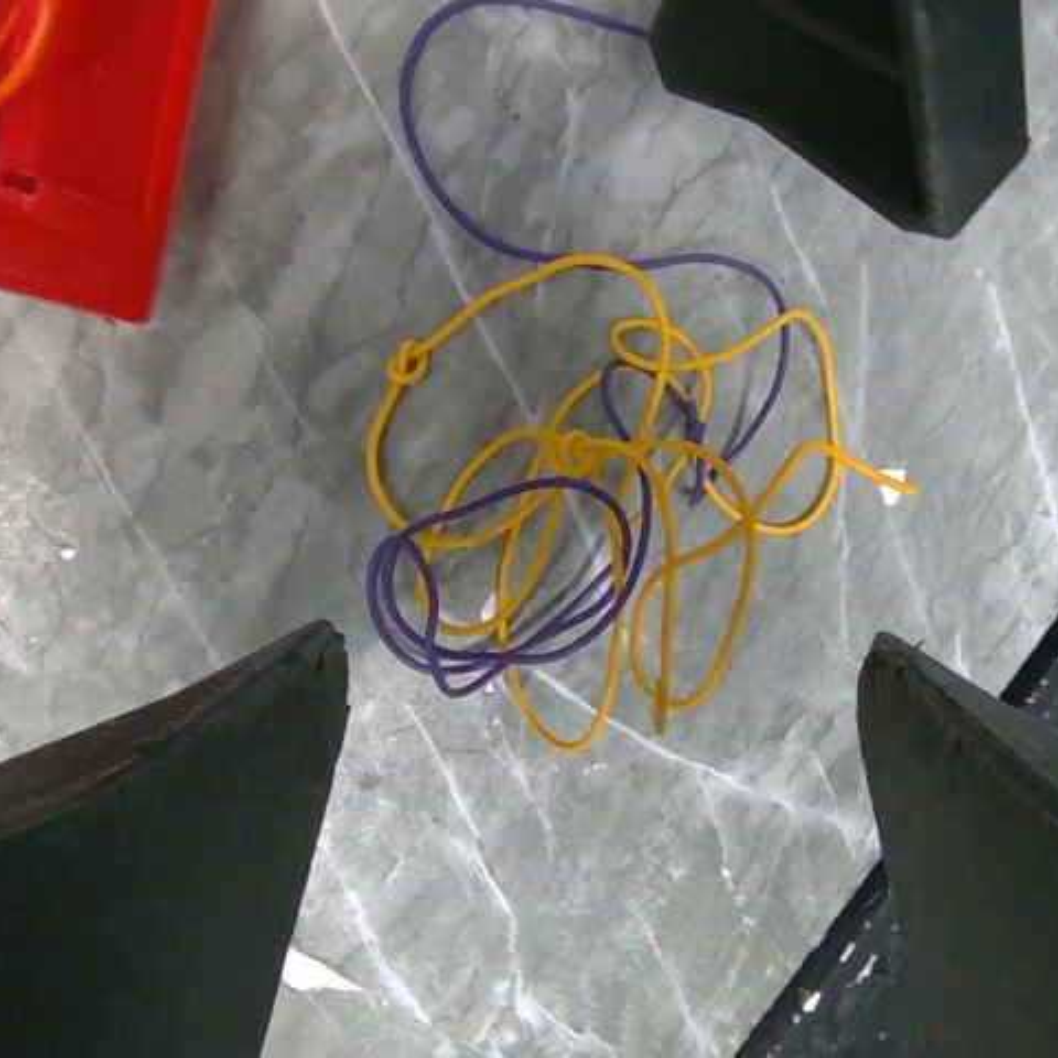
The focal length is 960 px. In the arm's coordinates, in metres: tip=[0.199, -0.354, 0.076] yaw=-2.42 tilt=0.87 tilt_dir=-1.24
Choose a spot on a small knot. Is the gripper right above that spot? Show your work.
Small knot: pixel (406, 369)
Spot straight below the gripper: (495, 586)
Offset right in the picture ≈ -0.019 m
Offset up in the picture ≈ 0.046 m
Picture right, in the arm's axes = (cos(yaw), sin(yaw)) = (cos(-2.42), sin(-2.42)) = (-0.751, -0.661)
Picture up, in the arm's axes = (-sin(yaw), cos(yaw)) = (0.661, -0.751)
Move = offset right * picture right + offset up * picture up = -0.019 * (-0.751, -0.661) + 0.046 * (0.661, -0.751) = (0.045, -0.022) m
Goal = tip + move = (0.199, -0.354) + (0.045, -0.022) = (0.244, -0.376) m
Distance to move = sqrt(0.045^2 + (-0.022)^2) = 0.050 m
Lined up (within 0.02 m)? 0.050 >= 0.02, so no
